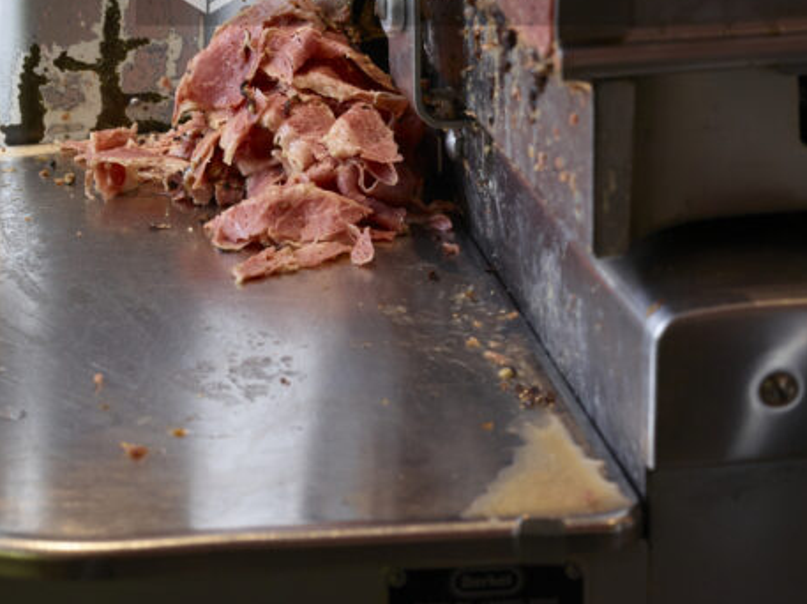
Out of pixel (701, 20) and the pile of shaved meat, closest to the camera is pixel (701, 20).
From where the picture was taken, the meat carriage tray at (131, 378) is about 1.21m away.
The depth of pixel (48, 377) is 1.21m.
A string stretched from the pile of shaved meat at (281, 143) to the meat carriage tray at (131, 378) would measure 0.17m.
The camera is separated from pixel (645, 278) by 1.14m.
